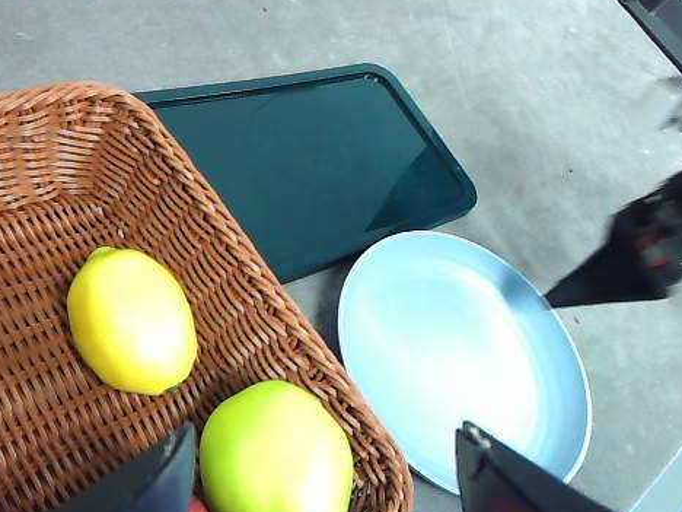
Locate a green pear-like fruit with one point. (x=276, y=471)
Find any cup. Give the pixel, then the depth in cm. I can't spot any cup.
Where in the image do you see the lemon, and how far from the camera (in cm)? (x=130, y=318), 30.3 cm
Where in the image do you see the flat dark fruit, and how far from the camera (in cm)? I don't see a flat dark fruit.
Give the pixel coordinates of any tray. (x=303, y=158)
